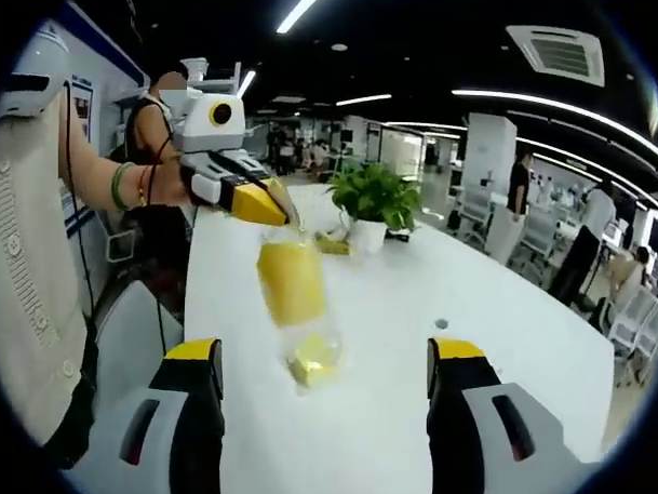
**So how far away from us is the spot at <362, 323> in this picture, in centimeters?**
52.5 centimeters

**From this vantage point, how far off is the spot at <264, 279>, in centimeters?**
19.4 centimeters

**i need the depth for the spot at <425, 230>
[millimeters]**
1136 millimeters

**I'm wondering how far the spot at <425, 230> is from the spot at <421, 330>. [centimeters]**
75.0 centimeters

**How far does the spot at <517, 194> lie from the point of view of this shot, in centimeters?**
180.5 centimeters

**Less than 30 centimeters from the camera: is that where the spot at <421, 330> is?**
nope

